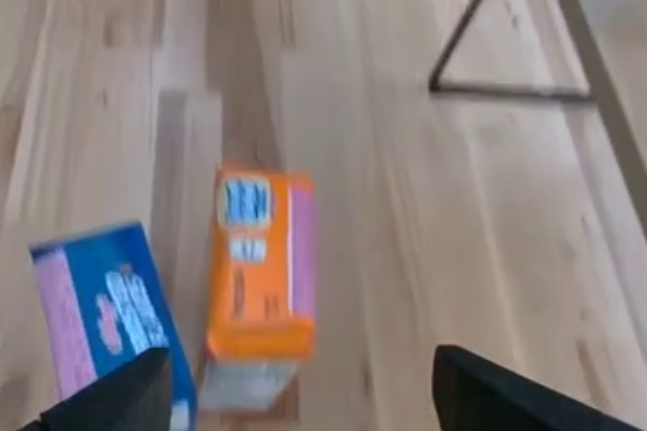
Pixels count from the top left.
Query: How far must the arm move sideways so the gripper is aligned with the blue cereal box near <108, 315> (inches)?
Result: Roughly 2.4 in left.
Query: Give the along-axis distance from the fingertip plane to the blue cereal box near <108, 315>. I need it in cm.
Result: 7.9 cm along the approach axis.
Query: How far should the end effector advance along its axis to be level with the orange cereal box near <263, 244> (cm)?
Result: 10.4 cm along the approach axis.
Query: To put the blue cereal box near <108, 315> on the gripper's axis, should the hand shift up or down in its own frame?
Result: You'd move down.
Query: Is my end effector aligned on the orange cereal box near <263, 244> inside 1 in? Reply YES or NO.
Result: YES
